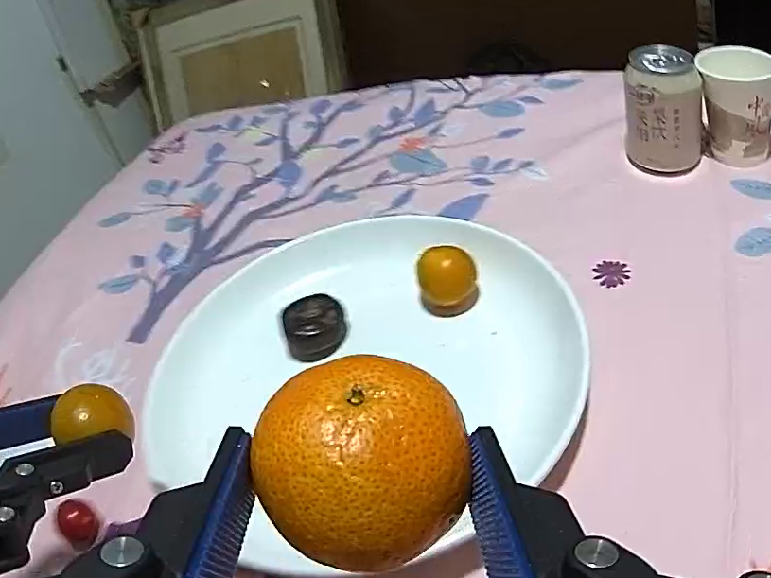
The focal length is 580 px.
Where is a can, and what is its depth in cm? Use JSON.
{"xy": [660, 75], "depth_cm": 37.1}
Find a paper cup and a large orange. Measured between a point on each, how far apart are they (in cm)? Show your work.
Paper cup: at (739, 78), depth ≈ 34.5 cm
Large orange: at (360, 442), depth ≈ 10.2 cm
Difference in the image plane ≈ 33.5 cm
Depth difference = 34.5 − 10.2 = 24.3 cm
Straight-line distance = √(difference in the image plane² + depth difference²) = √(33.5² + 24.3²) = 41.4 cm
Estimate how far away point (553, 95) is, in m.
0.547
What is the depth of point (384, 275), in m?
0.400
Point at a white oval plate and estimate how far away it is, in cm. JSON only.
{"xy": [513, 360], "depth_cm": 32.2}
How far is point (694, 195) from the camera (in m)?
0.391
